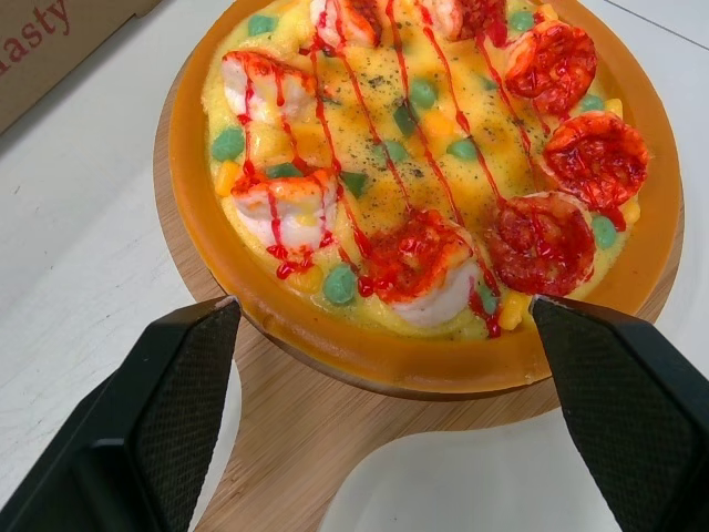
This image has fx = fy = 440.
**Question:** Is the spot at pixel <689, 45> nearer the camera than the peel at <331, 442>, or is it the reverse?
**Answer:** the peel at <331, 442>

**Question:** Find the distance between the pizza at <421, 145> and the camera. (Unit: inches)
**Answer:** 5.7 inches

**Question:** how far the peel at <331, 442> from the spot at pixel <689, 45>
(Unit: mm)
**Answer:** 259 millimeters

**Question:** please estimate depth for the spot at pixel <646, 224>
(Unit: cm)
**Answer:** 13.9 centimeters

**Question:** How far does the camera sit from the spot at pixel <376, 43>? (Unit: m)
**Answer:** 0.153 meters

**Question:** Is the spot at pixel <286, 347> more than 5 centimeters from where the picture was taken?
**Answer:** yes

